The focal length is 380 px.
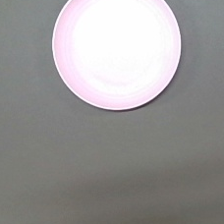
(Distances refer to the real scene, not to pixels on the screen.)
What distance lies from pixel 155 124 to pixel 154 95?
49 mm

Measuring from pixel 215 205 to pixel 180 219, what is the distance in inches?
2.52

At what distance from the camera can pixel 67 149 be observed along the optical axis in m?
0.64

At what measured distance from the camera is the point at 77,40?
60.9 cm

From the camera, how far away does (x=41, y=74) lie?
24.80 inches

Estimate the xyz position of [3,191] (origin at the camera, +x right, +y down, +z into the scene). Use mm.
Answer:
(-183, 136, 654)

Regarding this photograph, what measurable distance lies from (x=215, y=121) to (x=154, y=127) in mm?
99

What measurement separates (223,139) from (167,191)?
12.5 centimetres

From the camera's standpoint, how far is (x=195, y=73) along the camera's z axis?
1.980 feet

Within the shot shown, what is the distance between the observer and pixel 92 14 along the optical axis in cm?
60.3

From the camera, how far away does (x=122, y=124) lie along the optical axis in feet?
2.04

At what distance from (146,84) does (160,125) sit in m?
0.07

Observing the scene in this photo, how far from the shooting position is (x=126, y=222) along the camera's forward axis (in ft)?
2.08

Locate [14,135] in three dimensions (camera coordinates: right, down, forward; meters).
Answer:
(-0.161, 0.039, 0.643)

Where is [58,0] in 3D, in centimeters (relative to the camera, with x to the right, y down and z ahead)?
(-8.3, -17.5, 61.7)

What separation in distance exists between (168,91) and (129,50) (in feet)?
0.30

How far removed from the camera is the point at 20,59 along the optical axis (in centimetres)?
63.2

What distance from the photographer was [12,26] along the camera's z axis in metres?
0.63
